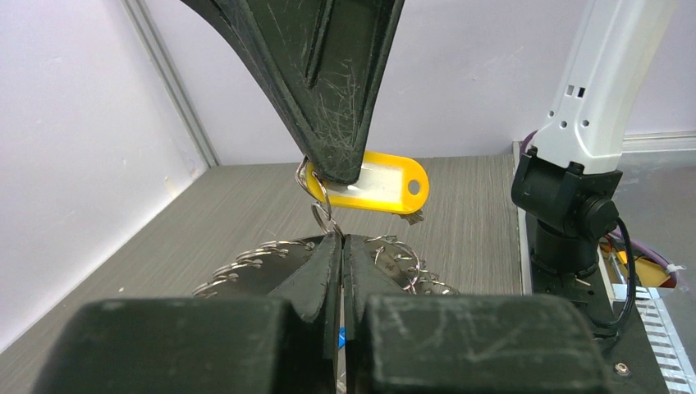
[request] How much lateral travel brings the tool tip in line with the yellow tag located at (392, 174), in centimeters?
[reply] right by 1.9
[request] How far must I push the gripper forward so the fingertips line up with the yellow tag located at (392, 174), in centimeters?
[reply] 1.1
